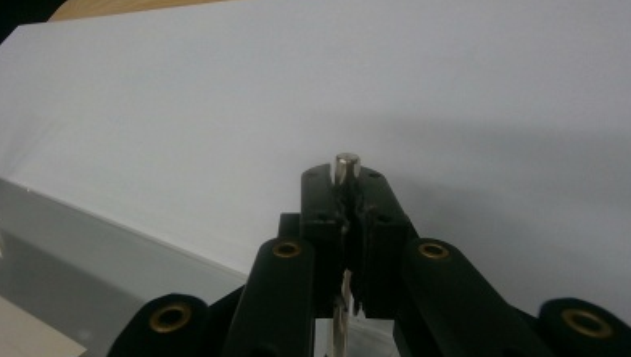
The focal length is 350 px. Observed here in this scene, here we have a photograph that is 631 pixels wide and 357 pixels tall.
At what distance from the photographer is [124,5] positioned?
0.37 m

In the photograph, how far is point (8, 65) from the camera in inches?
15.26

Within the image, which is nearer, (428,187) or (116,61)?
(428,187)

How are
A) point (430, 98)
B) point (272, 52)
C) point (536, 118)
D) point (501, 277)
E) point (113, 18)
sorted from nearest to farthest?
point (501, 277)
point (536, 118)
point (430, 98)
point (272, 52)
point (113, 18)

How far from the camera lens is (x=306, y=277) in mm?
64

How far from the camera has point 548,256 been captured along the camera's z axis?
0.11m

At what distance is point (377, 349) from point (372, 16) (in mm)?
170

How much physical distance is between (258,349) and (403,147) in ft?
0.38

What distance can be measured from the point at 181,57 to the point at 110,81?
73mm

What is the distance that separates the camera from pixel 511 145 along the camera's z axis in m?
0.13

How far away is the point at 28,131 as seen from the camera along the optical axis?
0.29 m

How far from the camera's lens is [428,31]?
0.575 ft

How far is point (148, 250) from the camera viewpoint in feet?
0.58

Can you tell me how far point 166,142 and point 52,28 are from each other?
0.32 metres

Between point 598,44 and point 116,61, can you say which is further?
point 116,61

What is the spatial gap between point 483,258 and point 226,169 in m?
0.12

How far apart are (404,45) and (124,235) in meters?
0.18

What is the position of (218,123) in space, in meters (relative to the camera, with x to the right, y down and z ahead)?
(-0.057, -0.032, 0.202)

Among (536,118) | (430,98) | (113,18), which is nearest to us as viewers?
(536,118)

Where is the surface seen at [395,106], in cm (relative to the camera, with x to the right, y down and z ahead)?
(3.6, -3.3, 16.1)

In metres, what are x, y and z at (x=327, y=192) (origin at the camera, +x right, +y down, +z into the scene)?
(0.003, 0.004, 0.091)

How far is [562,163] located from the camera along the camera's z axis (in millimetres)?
124

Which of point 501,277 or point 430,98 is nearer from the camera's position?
point 501,277
